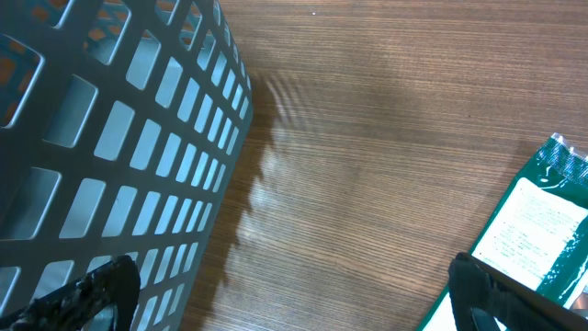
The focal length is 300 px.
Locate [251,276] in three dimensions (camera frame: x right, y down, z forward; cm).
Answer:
(-4.4, 11.1, 30.0)

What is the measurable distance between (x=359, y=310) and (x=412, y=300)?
0.048 m

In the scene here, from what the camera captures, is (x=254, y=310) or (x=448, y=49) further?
(x=448, y=49)

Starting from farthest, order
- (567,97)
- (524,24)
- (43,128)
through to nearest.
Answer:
(524,24), (567,97), (43,128)

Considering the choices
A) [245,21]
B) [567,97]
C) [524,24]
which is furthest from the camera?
[245,21]

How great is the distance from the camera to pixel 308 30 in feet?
1.167

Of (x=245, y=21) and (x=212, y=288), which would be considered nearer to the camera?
(x=212, y=288)

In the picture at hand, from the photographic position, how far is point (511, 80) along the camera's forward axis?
292 mm

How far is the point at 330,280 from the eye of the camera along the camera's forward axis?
0.283 meters

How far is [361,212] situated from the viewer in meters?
0.292

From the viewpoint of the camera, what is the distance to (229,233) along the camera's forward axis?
315 millimetres

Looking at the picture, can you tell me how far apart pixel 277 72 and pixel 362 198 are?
0.176m

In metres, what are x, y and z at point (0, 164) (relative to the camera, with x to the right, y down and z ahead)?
(-0.096, -0.001, 0.096)

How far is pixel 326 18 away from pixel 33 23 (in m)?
0.314

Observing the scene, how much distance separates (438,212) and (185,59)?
0.811 feet

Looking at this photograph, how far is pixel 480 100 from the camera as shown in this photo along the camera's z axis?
294mm

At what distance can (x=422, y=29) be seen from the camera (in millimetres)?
325

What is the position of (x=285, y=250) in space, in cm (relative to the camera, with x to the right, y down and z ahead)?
(-1.0, 8.4, 29.8)

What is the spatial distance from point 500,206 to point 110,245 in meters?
0.298

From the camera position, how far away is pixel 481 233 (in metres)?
0.260

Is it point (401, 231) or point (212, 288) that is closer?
point (401, 231)

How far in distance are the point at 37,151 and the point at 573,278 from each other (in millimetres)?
350

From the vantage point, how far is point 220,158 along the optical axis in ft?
0.873
